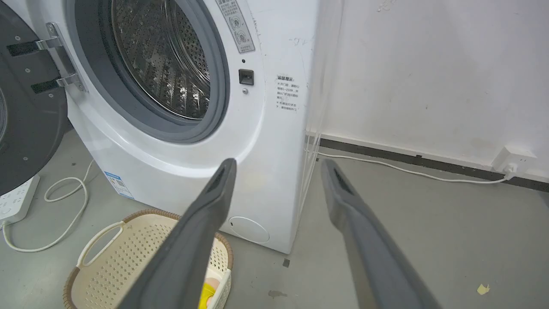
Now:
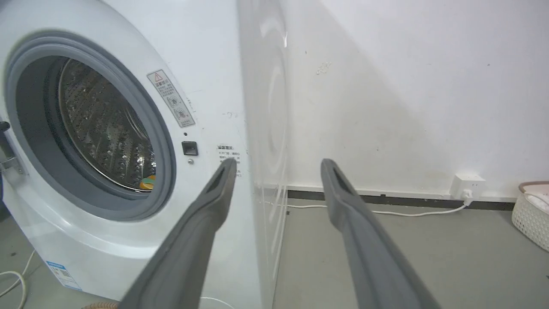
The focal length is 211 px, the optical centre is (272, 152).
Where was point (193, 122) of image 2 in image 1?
[253, 49]
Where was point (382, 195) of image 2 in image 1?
[418, 155]
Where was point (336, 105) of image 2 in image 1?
[392, 51]
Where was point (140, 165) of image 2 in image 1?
[182, 95]
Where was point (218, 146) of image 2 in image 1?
[277, 77]
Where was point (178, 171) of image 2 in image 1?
[231, 100]
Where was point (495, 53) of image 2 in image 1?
out of view
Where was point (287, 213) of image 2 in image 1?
[317, 159]
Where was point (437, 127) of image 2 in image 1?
[502, 90]
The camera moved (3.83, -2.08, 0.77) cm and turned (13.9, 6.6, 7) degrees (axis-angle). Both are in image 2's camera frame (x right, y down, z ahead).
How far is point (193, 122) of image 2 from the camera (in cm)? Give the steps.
Match in image 1: (253, 49)
Lens distortion: small
With the camera's turn undone = (253, 49) rotated by (-13.9, -6.6, -7) degrees = (222, 110)
Shift in x = 222 − 193 = 29 px
Pixels from centre = 222 − 272 = -50 px
Depth = (focal length × move right − pixels from centre × move ahead) ÷ shift = (211 × 3.83 − (-50) × 0.77) ÷ 29 = (808.13 − (-38.5)) ÷ 29 = 846.63 ÷ 29 = 29.2 cm
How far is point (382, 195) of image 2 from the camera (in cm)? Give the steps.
Match in image 1: (418, 155)
Lens distortion: small
With the camera's turn undone = (418, 155) rotated by (-13.9, -6.6, -7) degrees = (390, 189)
Shift in x = 390 − 382 = 8 px, too small to triangulate
Estimated depth ≈ 83.6 cm
